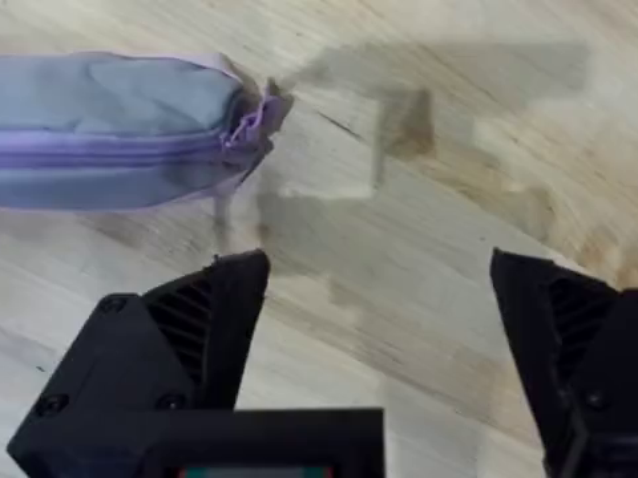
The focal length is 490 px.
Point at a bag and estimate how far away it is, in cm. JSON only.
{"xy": [88, 132], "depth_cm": 21.5}
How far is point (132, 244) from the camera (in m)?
0.313
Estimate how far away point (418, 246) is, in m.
0.324
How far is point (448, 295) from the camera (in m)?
0.334
